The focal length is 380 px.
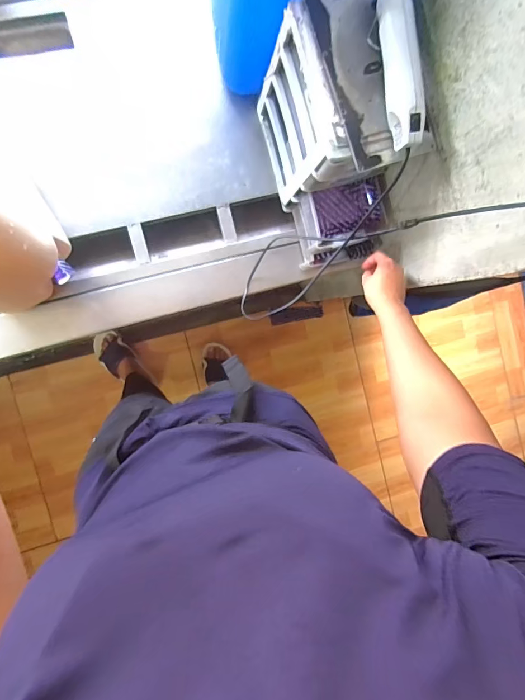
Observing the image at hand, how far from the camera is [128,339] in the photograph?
125.7 cm

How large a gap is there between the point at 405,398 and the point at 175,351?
100.8 centimetres

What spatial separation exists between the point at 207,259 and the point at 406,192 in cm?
37.4

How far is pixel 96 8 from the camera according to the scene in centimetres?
66.9

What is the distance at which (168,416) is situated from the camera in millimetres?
441

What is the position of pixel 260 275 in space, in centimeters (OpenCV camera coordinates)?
(-0.5, -14.9, 74.3)

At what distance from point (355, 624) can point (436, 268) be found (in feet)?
1.816

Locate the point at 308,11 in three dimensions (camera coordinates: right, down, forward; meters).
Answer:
(0.059, -0.439, 0.471)

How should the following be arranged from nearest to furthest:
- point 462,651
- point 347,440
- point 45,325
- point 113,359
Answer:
1. point 462,651
2. point 45,325
3. point 113,359
4. point 347,440

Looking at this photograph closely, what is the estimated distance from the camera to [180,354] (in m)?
1.328

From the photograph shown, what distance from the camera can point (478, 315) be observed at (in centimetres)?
142.1

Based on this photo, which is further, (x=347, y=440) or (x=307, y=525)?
(x=347, y=440)

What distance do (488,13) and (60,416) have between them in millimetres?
1445

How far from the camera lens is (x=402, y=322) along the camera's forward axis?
1.738 ft

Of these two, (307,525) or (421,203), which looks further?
(421,203)

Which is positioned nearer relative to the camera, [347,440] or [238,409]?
[238,409]

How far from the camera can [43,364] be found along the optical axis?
1.293m

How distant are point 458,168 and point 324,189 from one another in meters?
0.218

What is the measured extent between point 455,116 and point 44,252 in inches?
22.81

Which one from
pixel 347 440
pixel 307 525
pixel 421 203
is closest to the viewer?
pixel 307 525

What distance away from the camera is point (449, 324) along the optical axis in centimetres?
146.0

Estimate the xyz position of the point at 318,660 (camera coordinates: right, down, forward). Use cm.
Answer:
(2.4, 13.3, 16.6)

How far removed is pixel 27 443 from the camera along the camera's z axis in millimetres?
1267
